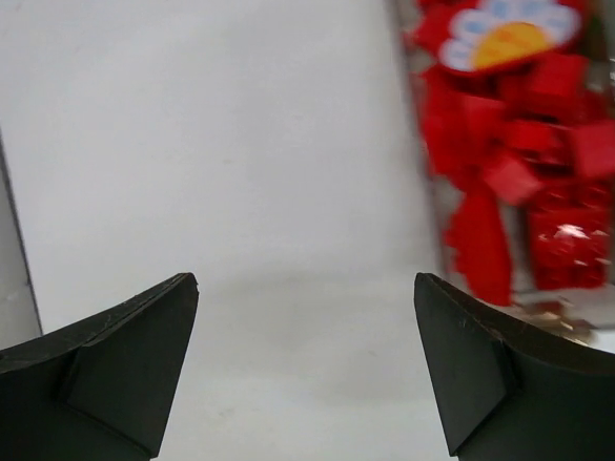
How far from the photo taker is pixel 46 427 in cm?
7.0

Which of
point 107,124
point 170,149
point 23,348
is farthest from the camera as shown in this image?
point 107,124

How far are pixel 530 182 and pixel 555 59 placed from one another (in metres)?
0.05

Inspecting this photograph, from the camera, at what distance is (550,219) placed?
184mm

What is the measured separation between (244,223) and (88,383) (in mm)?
213

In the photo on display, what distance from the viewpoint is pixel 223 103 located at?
29.0cm

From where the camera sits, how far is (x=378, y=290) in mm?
256

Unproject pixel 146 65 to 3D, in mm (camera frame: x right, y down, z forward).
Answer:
(-122, -125, 315)

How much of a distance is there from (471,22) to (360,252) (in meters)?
0.14

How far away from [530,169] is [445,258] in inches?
3.11

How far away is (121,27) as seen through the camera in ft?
1.06

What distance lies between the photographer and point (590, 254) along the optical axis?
0.606ft

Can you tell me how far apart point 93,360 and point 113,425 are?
0.061ft

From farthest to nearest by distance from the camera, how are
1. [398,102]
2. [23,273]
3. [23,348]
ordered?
[23,273] > [398,102] > [23,348]

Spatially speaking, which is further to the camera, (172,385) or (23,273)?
(23,273)

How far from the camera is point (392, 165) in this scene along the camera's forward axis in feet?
0.81

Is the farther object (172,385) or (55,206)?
(55,206)

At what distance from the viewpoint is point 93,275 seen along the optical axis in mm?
363

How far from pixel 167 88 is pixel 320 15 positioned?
0.417 ft

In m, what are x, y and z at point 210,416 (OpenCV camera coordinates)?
(-0.076, 0.147, 0.323)

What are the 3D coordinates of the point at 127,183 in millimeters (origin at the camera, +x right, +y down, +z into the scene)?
(-145, -38, 335)

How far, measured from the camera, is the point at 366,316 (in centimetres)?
26.1
